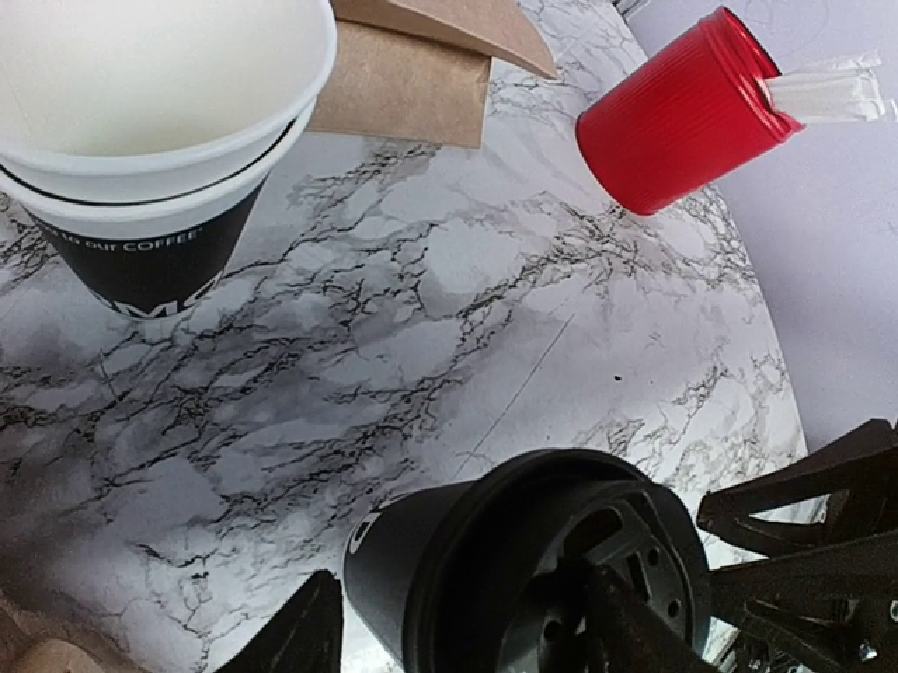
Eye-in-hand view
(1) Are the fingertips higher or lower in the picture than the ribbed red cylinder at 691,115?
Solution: lower
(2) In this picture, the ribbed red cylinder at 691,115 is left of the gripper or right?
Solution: right
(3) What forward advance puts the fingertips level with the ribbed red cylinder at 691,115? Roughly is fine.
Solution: 24cm
